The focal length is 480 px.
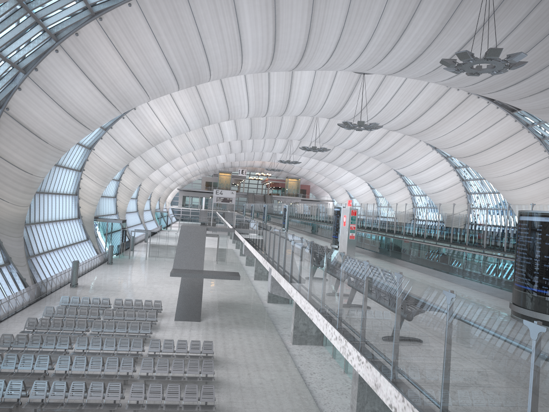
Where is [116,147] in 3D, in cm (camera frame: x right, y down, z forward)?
(-1472, -547, 4433)

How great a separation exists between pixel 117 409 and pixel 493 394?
14.2 meters

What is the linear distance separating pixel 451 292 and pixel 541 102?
3637 centimetres

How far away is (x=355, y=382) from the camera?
45.4ft

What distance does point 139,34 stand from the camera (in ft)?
80.9

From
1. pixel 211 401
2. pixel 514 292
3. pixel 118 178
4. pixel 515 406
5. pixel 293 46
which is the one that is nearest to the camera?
pixel 515 406

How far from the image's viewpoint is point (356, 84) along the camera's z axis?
44.1 meters

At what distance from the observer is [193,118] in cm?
4592

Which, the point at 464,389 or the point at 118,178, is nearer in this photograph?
the point at 464,389

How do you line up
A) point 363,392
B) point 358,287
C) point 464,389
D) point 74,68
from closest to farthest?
point 464,389 < point 358,287 < point 363,392 < point 74,68

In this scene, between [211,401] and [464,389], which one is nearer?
[464,389]

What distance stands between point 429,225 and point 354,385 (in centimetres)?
669

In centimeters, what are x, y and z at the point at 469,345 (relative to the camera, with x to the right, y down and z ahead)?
(136, 97, 331)

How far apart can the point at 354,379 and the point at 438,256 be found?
14.2 feet

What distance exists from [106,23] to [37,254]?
1722 centimetres

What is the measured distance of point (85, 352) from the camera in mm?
18695

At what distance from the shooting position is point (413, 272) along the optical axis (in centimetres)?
1408

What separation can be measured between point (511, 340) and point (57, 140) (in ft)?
96.3

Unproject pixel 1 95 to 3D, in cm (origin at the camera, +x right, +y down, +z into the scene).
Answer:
(-1363, -553, 2373)

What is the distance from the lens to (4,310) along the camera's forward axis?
24141 millimetres

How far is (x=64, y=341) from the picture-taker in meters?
19.1

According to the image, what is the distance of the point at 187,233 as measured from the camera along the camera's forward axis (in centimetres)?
3027

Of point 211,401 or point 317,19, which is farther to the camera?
point 317,19
